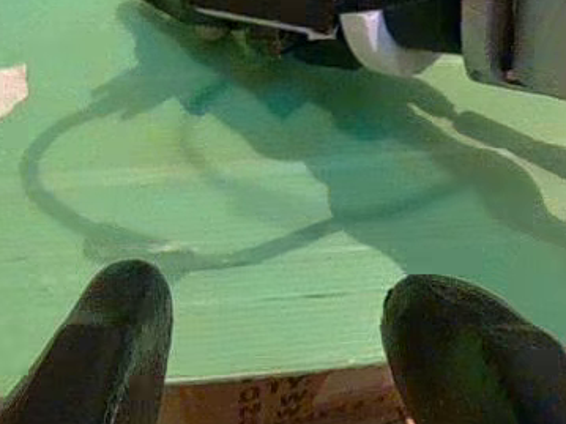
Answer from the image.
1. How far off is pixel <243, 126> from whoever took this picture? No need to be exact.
9 in
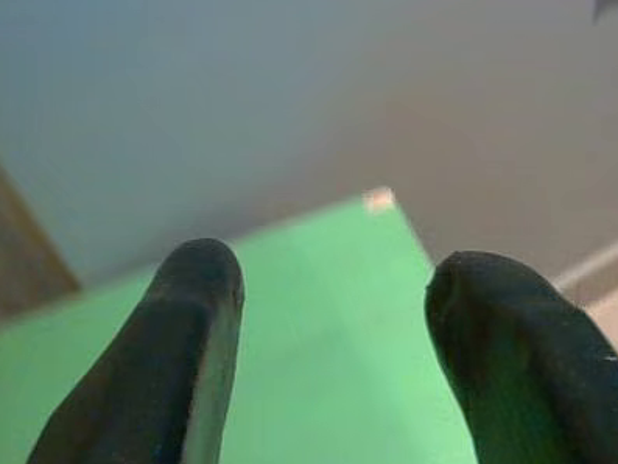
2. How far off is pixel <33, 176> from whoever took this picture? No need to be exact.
22 in
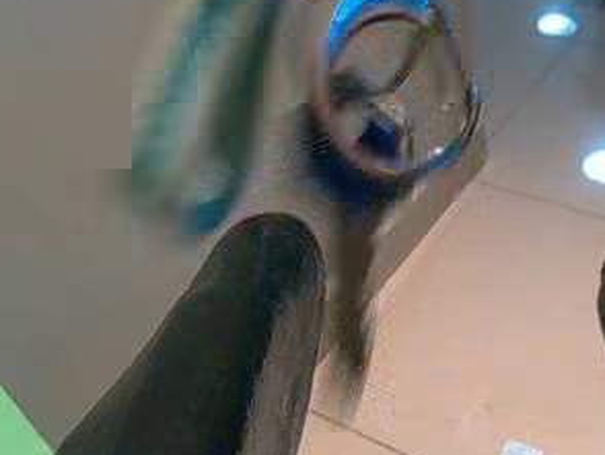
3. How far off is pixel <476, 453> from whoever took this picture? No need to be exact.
41 in
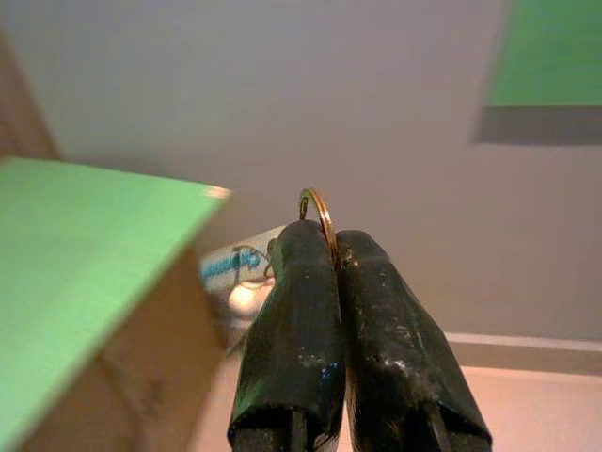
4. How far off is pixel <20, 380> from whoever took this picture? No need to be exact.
12 in
